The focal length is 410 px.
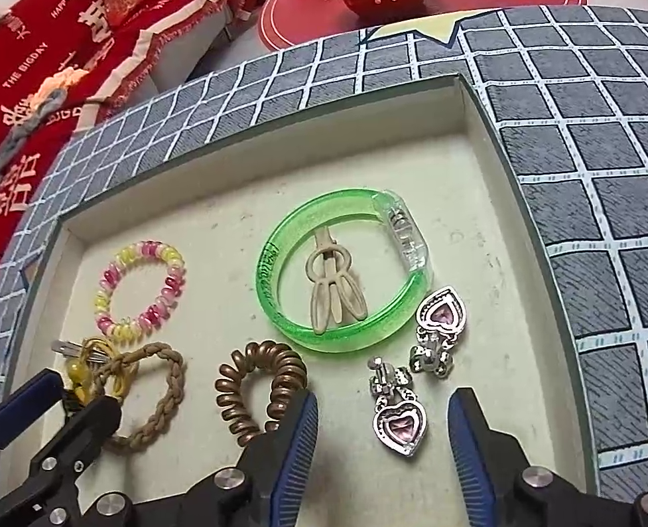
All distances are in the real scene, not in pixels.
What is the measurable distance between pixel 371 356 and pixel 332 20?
68.8 cm

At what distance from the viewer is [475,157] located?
0.190m

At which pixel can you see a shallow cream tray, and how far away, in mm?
[498,191], 160 mm

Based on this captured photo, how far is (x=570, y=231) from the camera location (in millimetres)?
151

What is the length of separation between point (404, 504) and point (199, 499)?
80 millimetres

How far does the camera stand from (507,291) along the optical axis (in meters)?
0.148

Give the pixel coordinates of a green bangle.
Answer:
(345, 277)

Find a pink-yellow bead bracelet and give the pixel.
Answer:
(140, 294)

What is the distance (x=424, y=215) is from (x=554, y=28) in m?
0.215

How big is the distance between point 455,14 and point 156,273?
12.09 inches

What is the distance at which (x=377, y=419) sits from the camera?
133 millimetres

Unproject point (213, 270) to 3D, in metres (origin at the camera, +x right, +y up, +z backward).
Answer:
(-0.058, -0.003, -0.209)

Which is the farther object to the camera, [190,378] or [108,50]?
[108,50]

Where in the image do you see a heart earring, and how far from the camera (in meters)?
[400,423], 0.130 meters

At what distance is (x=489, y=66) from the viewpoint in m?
0.233

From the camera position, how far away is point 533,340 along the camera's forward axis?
13.2 cm

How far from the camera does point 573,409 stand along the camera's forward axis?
9.5 centimetres

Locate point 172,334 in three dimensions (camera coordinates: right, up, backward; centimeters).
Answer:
(-7.8, -3.4, -19.6)

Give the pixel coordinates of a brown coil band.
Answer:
(259,387)

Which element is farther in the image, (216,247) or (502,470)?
(216,247)

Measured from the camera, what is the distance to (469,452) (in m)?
0.085

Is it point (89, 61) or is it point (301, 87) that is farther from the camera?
point (89, 61)
